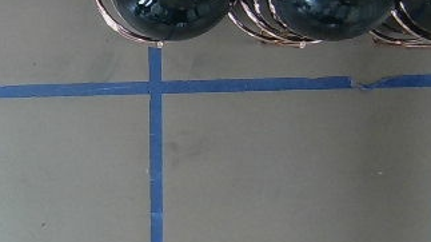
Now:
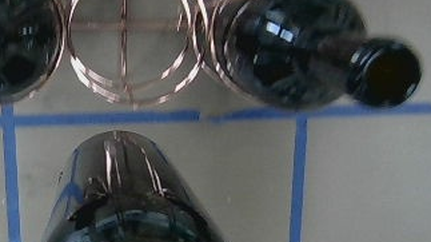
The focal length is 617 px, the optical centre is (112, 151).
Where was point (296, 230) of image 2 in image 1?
out of view
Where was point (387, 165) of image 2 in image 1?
out of view
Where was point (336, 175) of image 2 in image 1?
out of view
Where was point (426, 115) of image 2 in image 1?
out of view
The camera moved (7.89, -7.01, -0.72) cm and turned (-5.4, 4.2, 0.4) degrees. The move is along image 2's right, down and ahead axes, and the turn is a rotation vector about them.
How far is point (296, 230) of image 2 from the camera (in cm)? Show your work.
Same point in image 1: out of view, so can't triangulate
Depth by eye ≈ 51.8 cm
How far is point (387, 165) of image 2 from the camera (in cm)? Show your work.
Same point in image 1: out of view, so can't triangulate
Depth by eye ≈ 50.6 cm
